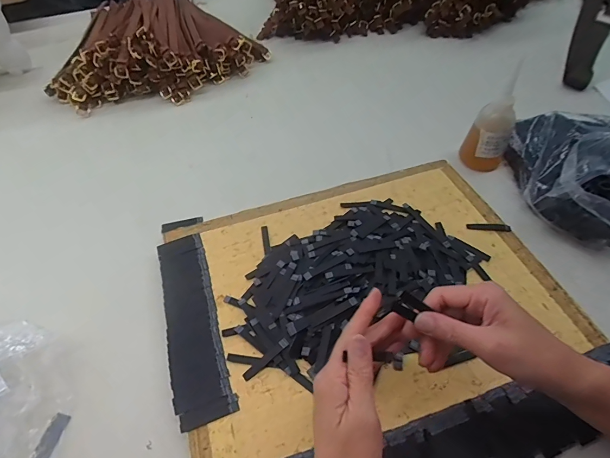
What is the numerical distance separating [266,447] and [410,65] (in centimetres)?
84.8

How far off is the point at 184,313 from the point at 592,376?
41.2 centimetres

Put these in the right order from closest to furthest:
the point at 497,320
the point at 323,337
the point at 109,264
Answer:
the point at 497,320 → the point at 323,337 → the point at 109,264

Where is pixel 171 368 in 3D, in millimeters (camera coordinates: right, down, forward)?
(-149, 156, 419)

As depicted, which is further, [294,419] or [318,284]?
[318,284]

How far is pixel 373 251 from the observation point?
48.3 centimetres

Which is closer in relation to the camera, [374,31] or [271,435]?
[271,435]

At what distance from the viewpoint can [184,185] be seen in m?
0.64

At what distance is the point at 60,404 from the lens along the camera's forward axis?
41.0 centimetres

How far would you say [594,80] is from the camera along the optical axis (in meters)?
0.91

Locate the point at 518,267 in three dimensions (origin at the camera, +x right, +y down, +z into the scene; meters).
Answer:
(0.279, 0.051, 0.491)

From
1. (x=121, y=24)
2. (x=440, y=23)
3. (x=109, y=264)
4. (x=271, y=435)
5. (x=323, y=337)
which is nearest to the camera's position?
(x=271, y=435)

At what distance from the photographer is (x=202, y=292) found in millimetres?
476

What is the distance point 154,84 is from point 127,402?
588mm

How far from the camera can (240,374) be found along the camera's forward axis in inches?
16.31

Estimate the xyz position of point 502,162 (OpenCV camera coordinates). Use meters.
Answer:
(0.328, -0.111, 0.623)

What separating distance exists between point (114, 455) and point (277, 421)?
170 millimetres

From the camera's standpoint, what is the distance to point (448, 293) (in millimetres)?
328

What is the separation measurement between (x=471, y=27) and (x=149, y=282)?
889 millimetres

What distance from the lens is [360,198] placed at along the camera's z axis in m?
0.56

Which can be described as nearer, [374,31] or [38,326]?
[38,326]

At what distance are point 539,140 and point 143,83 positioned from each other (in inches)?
28.45

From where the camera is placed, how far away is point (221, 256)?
51.3 centimetres
